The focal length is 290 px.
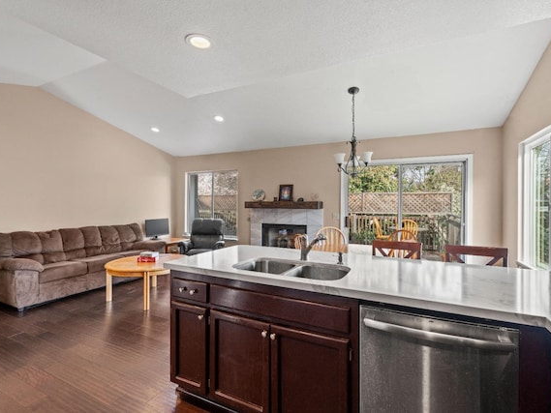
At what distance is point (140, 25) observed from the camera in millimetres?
1965

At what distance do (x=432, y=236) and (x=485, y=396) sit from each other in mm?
4323

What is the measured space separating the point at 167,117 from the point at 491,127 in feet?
17.5

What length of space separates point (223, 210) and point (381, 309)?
590cm

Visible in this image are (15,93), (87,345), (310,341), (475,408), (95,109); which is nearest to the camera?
(475,408)

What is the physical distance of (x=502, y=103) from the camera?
3.87 metres

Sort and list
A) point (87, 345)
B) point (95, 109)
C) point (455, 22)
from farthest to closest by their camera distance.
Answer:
point (95, 109), point (87, 345), point (455, 22)

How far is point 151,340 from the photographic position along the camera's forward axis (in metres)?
2.91

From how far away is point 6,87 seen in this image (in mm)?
4279

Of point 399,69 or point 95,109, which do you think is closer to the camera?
point 399,69

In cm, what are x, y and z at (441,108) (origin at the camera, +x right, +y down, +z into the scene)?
(235, -139, 411)

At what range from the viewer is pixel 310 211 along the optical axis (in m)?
5.73

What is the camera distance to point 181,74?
2550 millimetres

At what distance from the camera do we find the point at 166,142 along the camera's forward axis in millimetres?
6476

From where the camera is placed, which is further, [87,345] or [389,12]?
[87,345]

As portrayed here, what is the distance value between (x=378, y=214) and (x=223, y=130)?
10.8ft

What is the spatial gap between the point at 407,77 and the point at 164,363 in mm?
3988

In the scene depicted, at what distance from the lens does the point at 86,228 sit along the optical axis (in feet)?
16.8

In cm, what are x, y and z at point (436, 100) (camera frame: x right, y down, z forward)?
(217, -144, 391)

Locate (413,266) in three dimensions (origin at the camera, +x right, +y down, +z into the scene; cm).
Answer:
(92, 40, 194)

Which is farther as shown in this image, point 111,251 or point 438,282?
point 111,251

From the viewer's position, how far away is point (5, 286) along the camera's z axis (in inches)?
147

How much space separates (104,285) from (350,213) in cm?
437
